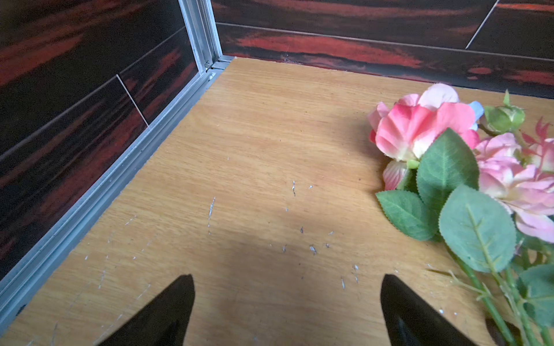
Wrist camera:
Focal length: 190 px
How far away does the spot at [211, 199] sit from the point where this was shot?
A) 19.9 cm
B) 13.6 cm
C) 6.3 cm
D) 9.3 cm
A)
Which is closer to the camera if you compare the spot at [231, 275] and the spot at [79, 68]?
A) the spot at [79, 68]
B) the spot at [231, 275]
B)
The spot at [404, 291] and the spot at [439, 112]: how much farther off is the second one?
A) 19.4 cm
B) 9.5 cm
B)
How far does the spot at [358, 300] lie from the point of view of this shot?
A) 8.0 cm
B) 26.6 cm
C) 14.6 cm
D) 48.4 cm
C)
Now find how far the spot at [183, 189] is from the spot at [358, 300].
A) 19.0 cm
B) 28.3 cm
A)
Less than 10 cm from the camera: is that where the spot at [183, 189] is?
A) No
B) Yes
A)
What's the straight distance from the spot at [439, 112] over to the spot at [211, 199]?
A) 13.6 cm
B) 21.9 cm
B)
Estimate the true distance between the spot at [404, 291] and the spot at [231, 275].
A) 12.8 cm
B) 23.2 cm
A)
